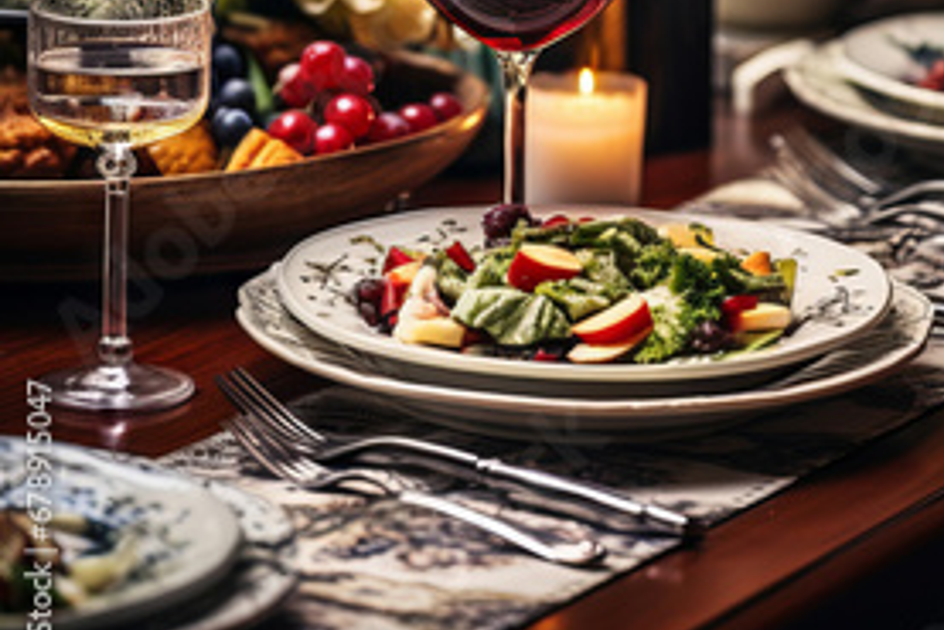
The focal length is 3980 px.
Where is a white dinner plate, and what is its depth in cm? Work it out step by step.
Pixel: (581, 406)
Endpoints: (247, 332), (901, 366)
Apparent span = √((901 - 247)² + (366 - 332)²) = 655 px
Actual span ≈ 24.9 cm
Depth = focal length · actual span / apparent span = 3980 · 24.9 / 655 = 151.3 cm
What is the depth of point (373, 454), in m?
1.497
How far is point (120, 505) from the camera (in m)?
1.366
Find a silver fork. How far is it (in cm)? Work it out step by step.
Pixel: (437, 458)
Endpoints: (219, 386), (696, 526)
Apparent span = √((696 - 219)² + (526 - 386)²) = 497 px
Actual span ≈ 19.0 cm
Depth = focal length · actual span / apparent span = 3980 · 19.0 / 497 = 152.2 cm
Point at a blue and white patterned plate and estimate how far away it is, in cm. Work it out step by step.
Pixel: (359, 250)
Endpoints: (284, 297), (884, 311)
Apparent span = √((884 - 284)² + (311 - 297)²) = 600 px
Actual span ≈ 23.9 cm
Depth = focal length · actual span / apparent span = 3980 · 23.9 / 600 = 158.5 cm
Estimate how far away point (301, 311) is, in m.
1.549
